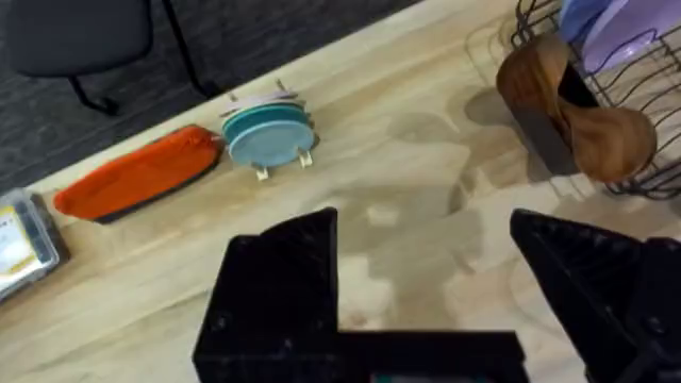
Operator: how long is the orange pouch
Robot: approx. 0.234 m
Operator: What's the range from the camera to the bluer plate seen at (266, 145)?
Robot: approx. 0.514 m
